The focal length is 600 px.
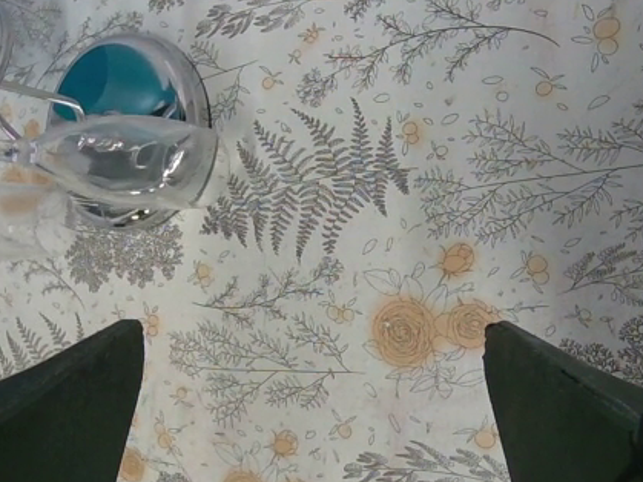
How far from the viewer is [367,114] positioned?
0.380 m

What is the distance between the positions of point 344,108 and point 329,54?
37mm

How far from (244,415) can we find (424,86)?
25.1 centimetres

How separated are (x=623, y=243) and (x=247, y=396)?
259mm

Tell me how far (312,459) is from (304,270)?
4.99 inches

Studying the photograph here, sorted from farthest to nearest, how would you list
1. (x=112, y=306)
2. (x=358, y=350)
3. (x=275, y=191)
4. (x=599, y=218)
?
(x=112, y=306)
(x=275, y=191)
(x=358, y=350)
(x=599, y=218)

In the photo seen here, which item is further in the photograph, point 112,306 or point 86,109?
point 112,306

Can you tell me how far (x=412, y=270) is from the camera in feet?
1.209

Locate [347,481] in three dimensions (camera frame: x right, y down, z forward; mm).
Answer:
(17, 157, 387)

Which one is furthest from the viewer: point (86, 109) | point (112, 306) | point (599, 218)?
point (112, 306)

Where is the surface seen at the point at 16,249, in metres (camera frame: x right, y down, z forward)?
(-0.265, 0.007, 0.515)

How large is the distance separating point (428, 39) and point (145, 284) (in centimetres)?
26.9

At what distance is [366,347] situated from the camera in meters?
0.381

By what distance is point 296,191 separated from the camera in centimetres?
40.2

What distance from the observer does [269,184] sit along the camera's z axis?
411 mm

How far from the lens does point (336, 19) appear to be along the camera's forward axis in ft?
1.273

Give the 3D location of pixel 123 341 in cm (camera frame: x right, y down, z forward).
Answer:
(-4.4, 2.2, 13.3)

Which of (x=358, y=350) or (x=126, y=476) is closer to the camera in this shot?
(x=358, y=350)

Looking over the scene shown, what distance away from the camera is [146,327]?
45.8 centimetres

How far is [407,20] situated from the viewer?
1.209 feet

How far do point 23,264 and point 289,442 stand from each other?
11.29 inches

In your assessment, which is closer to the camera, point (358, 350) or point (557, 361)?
point (557, 361)

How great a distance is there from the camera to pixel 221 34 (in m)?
0.426
